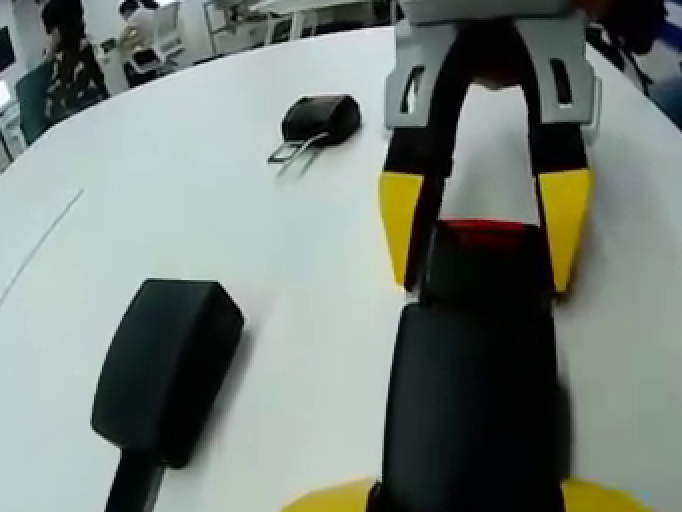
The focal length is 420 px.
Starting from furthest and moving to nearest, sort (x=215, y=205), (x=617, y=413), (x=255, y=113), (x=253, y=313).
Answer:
(x=255, y=113) > (x=215, y=205) > (x=253, y=313) > (x=617, y=413)

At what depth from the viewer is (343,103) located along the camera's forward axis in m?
0.301

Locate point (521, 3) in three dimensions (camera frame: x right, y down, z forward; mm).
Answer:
(71, -116, 153)

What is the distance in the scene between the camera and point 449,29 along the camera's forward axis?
18.1 cm

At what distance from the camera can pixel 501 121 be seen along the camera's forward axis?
292mm

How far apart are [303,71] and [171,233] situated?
31.6 cm

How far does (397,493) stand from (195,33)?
455.1cm

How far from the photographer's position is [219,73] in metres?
0.623

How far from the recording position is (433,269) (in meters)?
0.156

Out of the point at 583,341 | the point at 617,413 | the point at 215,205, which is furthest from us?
the point at 215,205

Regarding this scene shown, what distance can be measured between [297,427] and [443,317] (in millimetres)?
68

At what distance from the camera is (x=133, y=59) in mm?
3036

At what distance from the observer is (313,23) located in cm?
190.1

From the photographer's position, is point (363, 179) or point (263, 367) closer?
point (263, 367)

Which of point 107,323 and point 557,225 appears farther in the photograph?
point 107,323

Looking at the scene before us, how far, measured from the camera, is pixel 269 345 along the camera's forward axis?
0.179 meters

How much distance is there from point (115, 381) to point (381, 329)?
0.114m

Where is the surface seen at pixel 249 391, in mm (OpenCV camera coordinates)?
(-39, 53, 164)

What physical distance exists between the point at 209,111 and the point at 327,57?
180 millimetres

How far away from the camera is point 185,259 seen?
0.801ft

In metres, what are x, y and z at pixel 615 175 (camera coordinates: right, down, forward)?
(0.164, -0.053, 0.217)

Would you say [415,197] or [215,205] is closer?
[415,197]

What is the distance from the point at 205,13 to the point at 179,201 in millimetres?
4209
